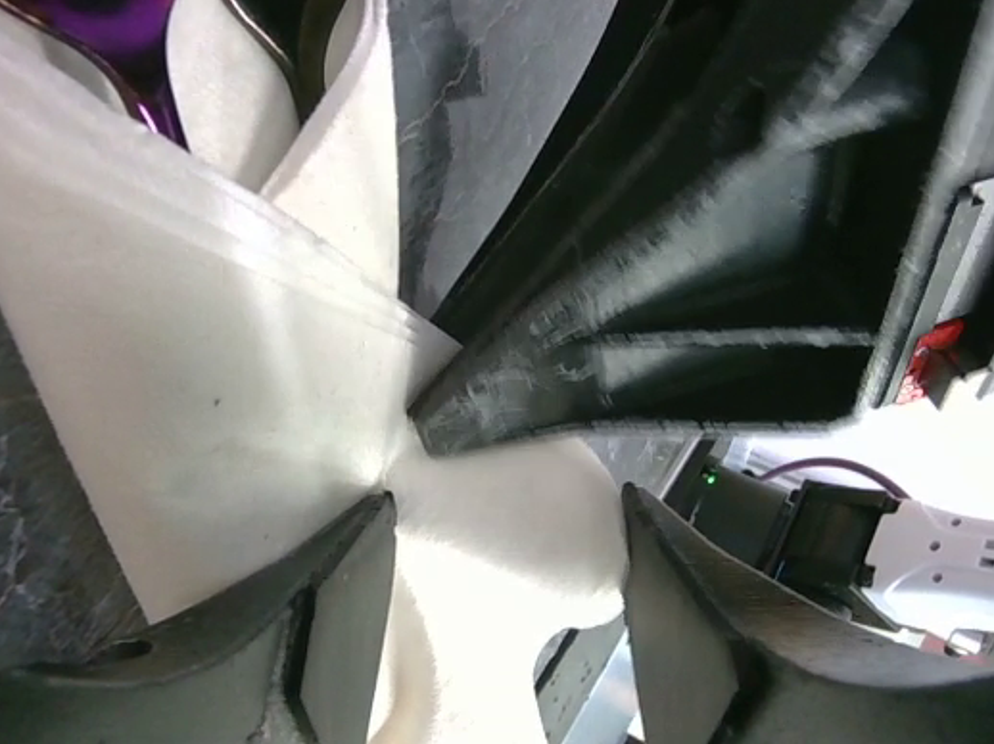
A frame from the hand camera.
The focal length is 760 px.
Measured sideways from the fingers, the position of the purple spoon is 38 mm to the left.
